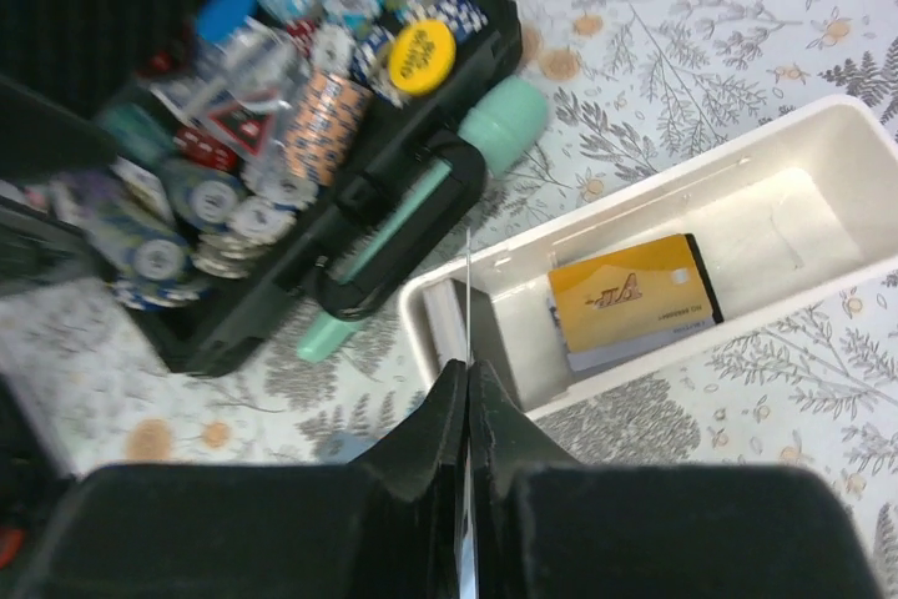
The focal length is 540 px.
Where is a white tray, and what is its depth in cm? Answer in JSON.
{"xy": [810, 209], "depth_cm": 32.6}
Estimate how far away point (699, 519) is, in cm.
3.2
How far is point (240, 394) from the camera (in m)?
0.383
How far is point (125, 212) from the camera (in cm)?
35.4
